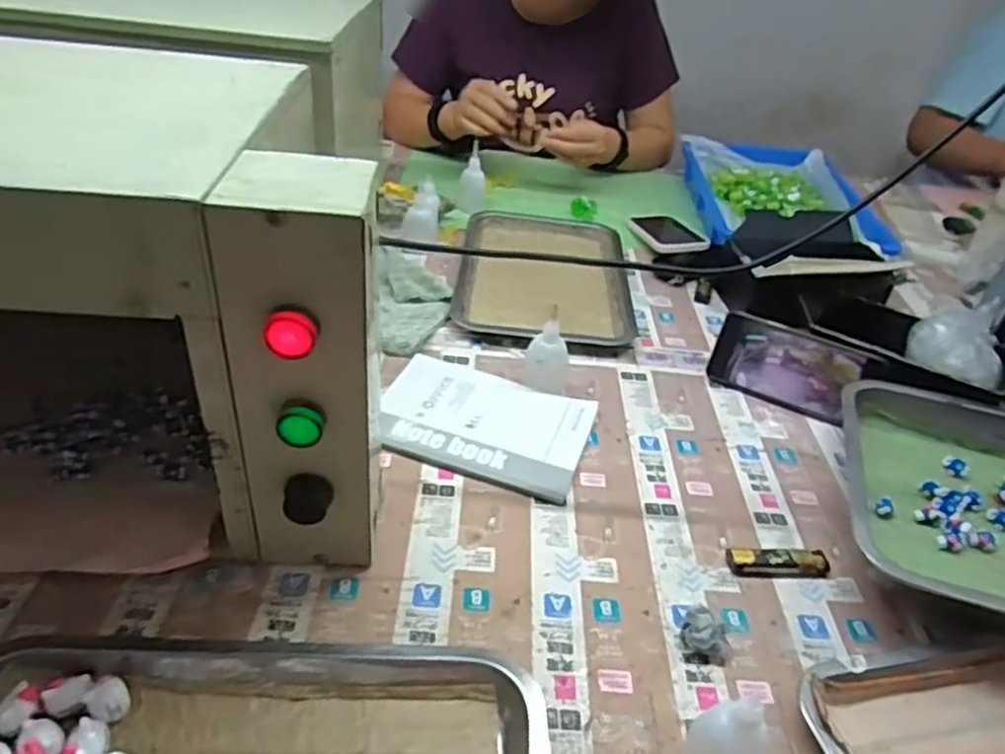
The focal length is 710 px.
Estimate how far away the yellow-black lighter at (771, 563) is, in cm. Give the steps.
Opposite edges: (726, 563), (829, 564)
Physical size ≈ 8.3 cm
Apparent size = √((829 − 726)² + (564 − 563)²) = 103 px
Depth = focal length × physical size / apparent size = 710 × 8.3 / 103 = 57.2 cm
